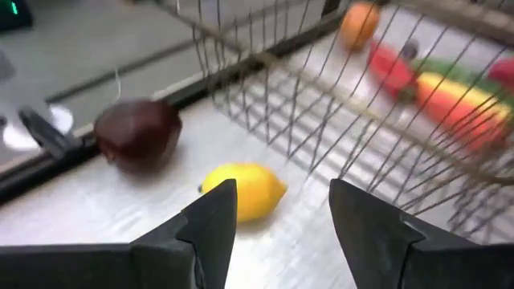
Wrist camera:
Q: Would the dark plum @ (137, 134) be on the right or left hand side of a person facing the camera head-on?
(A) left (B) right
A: (B) right
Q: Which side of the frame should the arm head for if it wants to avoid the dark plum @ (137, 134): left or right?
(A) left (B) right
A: (B) right
